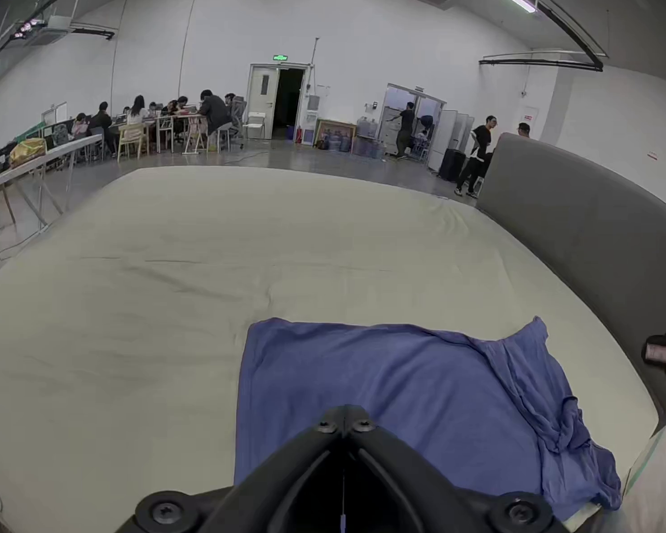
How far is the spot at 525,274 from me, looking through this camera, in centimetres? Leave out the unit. 72.5
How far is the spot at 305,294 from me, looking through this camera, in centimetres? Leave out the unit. 45.3
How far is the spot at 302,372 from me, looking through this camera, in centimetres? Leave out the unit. 30.9
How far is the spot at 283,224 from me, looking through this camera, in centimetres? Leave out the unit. 68.7
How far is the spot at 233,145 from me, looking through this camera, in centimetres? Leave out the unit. 471.2
